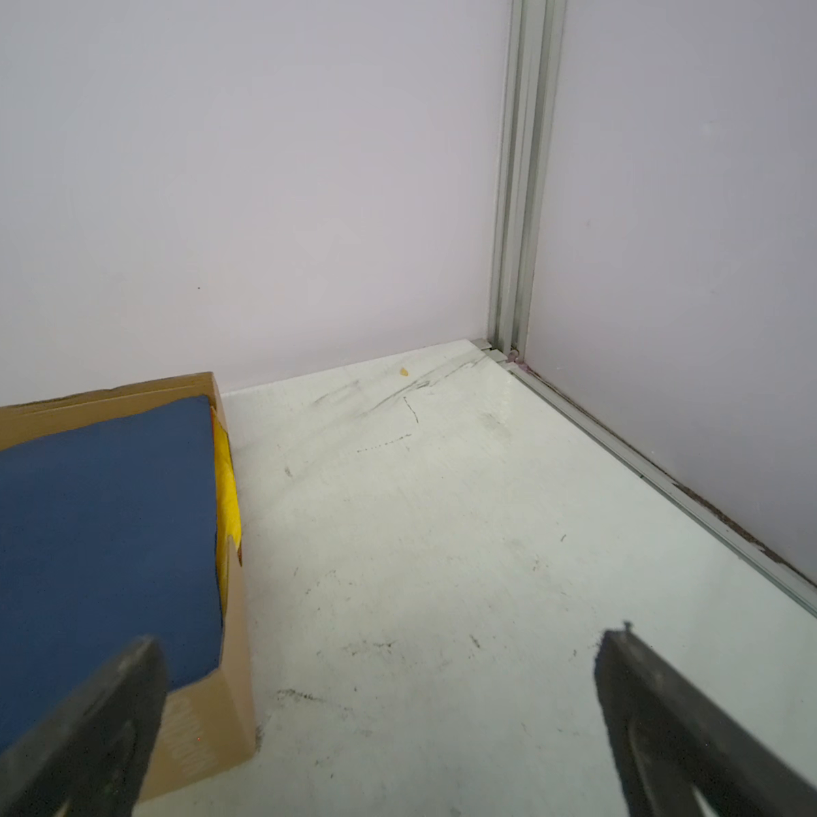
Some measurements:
Horizontal alignment with the shallow cardboard box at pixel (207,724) requires moving which way, left or right? Reply in plain English.
Easy: left.
How far forward along the tool axis does the shallow cardboard box sit relative to the gripper's fingertips? Reply in plain English.
The shallow cardboard box: 0.032m.
Does pointing the jaws straight at the shallow cardboard box require an upward or a downward shift in the gripper camera image? Reply in plain English.
Camera frame says down.
